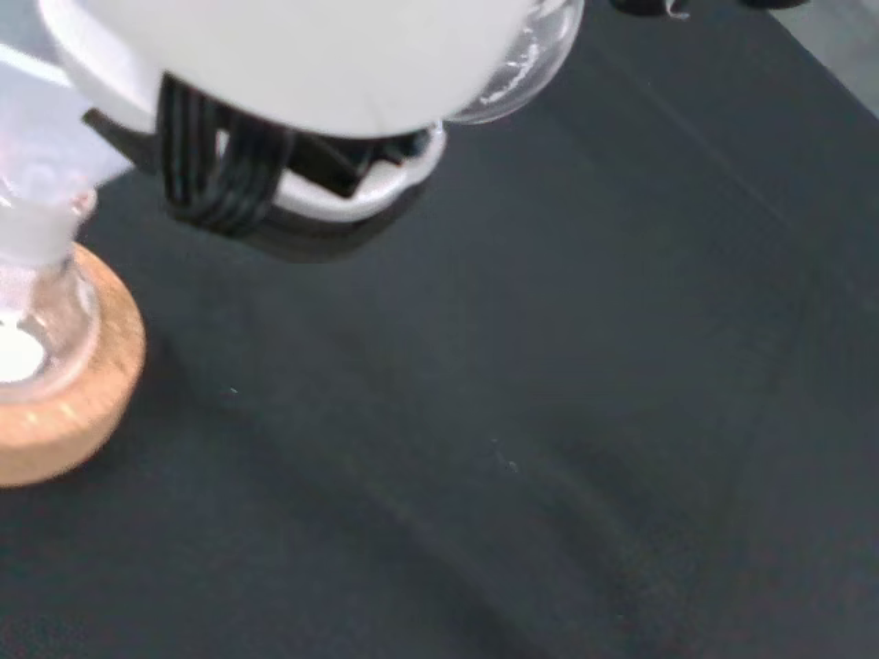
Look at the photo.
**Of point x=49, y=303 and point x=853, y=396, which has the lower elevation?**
point x=853, y=396

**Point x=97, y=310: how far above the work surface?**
3.2 cm

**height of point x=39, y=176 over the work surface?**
10.8 cm

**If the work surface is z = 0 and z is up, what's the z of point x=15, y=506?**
0.0 cm

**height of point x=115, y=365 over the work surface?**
3.0 cm

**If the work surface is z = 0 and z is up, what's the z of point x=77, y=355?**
3.3 cm

